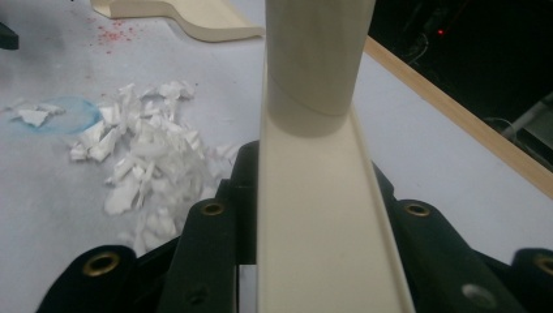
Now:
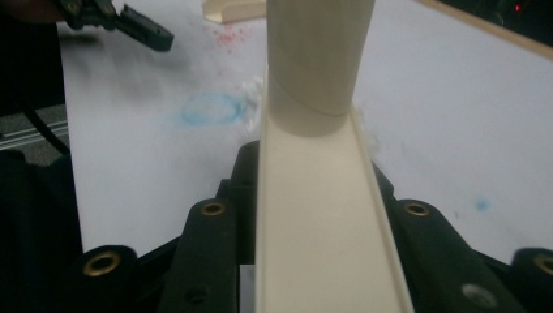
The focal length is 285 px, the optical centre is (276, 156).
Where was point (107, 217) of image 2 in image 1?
out of view
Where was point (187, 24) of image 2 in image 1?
[69, 13]
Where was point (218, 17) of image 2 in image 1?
[106, 11]
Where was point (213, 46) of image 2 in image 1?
[92, 43]
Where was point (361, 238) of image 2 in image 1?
moved
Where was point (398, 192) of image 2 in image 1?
hidden
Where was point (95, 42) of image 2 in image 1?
out of view
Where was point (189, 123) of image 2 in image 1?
[32, 130]
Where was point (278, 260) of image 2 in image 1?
moved
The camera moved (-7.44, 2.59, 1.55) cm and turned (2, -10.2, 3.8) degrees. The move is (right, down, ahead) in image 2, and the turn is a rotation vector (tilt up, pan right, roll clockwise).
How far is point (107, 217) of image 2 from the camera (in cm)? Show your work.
Same point in image 1: out of view, so can't triangulate
Depth by eye: about 16.6 cm
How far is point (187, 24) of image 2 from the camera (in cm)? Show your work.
Same point in image 1: (69, 13)
Lens distortion: small
With the camera's turn undone = (69, 13) rotated by (-2, 10.2, -3.8) degrees = (133, 50)
Disparity in x = 133 - 187 = -54 px
Pixels from centre = 133 - 276 = -143 px
Depth = (focal length * move right - pixels from centre * move ahead) / disparity = (285 * (-7.44) - (-143) * 1.55) / (-54) = (-2120.4 - (-221.65)) / (-54) = -1898.75 / (-54) = 35.2 cm
